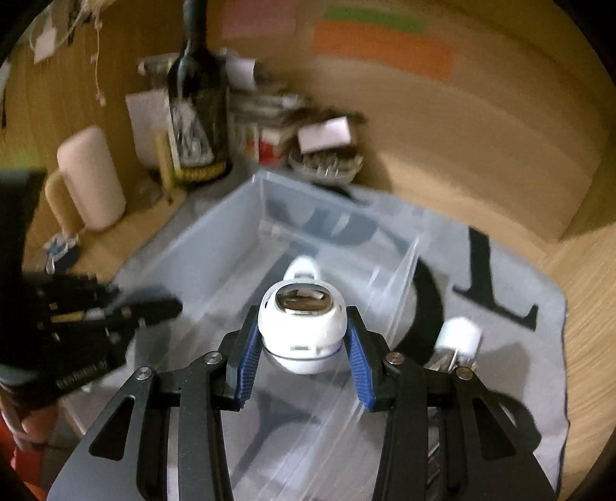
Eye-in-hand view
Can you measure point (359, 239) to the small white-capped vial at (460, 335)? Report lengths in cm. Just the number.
13
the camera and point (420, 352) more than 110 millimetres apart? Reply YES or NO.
YES
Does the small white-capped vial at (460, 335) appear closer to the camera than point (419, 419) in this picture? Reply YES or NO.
NO
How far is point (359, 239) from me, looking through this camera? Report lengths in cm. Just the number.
22
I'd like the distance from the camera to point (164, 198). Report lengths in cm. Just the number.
33
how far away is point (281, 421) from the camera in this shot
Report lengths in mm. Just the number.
144
